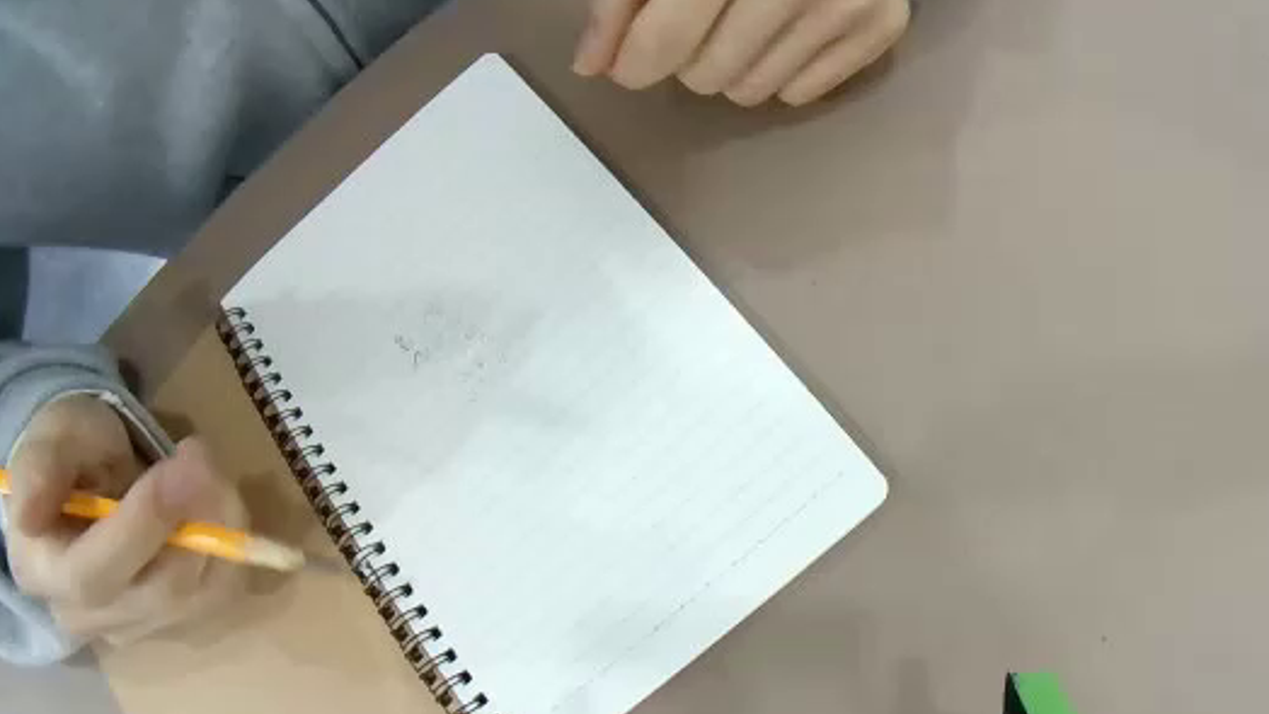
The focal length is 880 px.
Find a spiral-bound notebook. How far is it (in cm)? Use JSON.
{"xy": [563, 465], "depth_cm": 26.1}
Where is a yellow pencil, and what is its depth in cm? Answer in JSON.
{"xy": [209, 538], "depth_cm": 22.9}
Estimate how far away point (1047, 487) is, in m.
0.232
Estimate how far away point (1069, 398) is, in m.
0.234
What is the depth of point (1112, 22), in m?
0.244
